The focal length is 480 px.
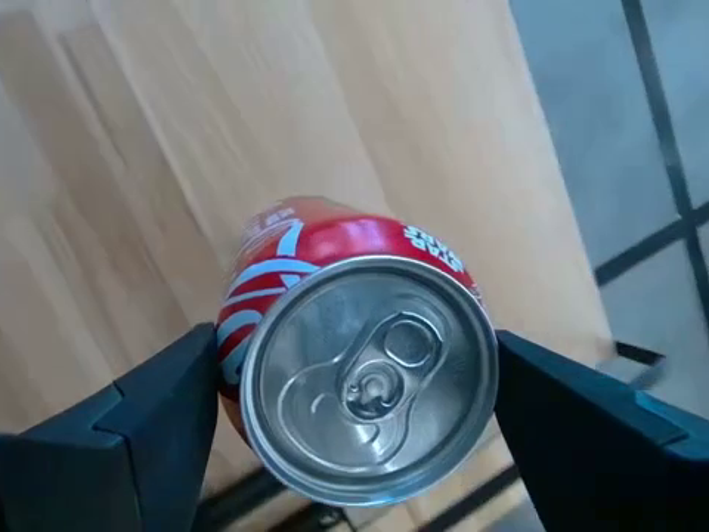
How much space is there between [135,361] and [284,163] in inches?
8.47

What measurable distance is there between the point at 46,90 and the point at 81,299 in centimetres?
14.4

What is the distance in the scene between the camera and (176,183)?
1.127 feet

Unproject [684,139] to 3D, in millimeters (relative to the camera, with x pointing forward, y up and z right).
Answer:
(1699, 431, 1122)

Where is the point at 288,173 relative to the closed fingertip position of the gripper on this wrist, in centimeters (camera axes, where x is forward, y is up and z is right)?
(11.6, 6.2, -3.4)

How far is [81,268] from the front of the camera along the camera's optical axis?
0.326m

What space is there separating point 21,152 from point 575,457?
36.1 centimetres

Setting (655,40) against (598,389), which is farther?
(655,40)

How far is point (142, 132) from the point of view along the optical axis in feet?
1.087

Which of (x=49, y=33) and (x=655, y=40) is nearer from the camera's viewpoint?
(x=49, y=33)

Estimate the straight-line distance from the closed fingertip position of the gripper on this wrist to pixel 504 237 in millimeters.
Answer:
185

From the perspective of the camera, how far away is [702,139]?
5.676 ft

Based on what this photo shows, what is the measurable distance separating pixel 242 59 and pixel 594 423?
0.660 ft

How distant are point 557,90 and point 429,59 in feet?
4.696

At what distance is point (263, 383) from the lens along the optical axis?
0.089 m

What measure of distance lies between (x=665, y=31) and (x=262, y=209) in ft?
6.193

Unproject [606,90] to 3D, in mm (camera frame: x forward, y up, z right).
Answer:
(1552, 551, 789)

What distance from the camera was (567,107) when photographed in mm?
1506

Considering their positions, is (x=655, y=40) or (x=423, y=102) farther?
(x=655, y=40)

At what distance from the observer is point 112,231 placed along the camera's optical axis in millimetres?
331

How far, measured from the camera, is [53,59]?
0.306 m

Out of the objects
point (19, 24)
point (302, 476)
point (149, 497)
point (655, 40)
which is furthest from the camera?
point (655, 40)

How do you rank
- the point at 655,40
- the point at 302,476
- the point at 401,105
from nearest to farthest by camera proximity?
1. the point at 302,476
2. the point at 401,105
3. the point at 655,40

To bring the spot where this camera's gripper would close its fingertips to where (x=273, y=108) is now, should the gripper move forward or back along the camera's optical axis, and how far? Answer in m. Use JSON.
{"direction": "forward", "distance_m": 0.110}

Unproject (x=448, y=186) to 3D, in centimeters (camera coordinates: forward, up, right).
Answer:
(25.7, 4.2, 4.9)

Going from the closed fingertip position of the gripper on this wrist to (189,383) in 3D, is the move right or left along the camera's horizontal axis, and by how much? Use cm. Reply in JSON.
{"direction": "left", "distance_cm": 3.0}

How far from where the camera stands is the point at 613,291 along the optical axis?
5.473ft
